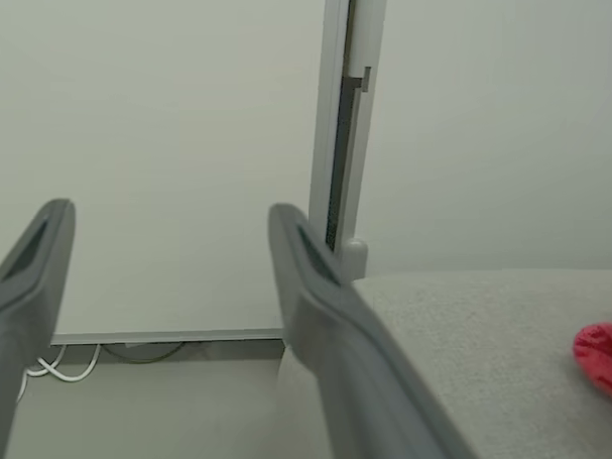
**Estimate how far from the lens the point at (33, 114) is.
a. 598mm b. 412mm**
a.

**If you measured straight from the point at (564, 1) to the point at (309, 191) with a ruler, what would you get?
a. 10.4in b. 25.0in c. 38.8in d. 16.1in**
d.

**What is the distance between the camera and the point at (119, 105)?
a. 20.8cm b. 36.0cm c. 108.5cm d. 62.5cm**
d.

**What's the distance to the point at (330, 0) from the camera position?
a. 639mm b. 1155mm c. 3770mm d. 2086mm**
a.

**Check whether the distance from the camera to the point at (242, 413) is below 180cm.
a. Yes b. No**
a.

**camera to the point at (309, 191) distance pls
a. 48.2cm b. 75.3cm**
b.

